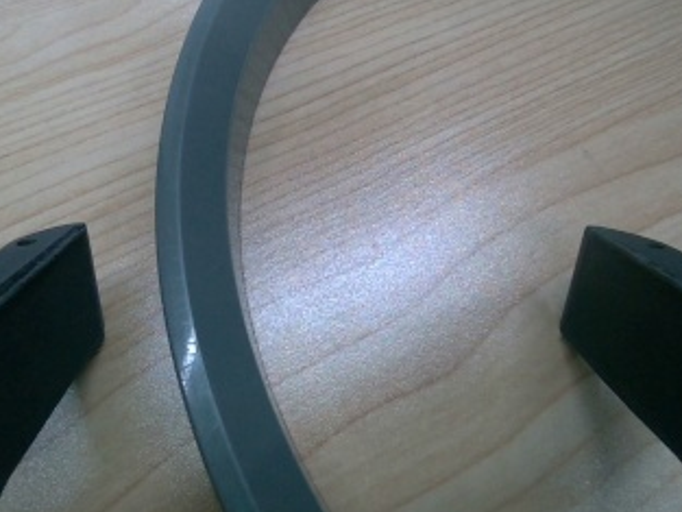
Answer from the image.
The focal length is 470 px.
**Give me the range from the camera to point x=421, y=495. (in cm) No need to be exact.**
9

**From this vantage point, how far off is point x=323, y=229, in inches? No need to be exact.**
4

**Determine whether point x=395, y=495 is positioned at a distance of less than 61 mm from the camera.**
No.

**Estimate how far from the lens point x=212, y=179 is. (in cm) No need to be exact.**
8

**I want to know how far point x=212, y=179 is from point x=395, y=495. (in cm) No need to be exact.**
6

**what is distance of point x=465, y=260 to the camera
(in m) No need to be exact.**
0.10

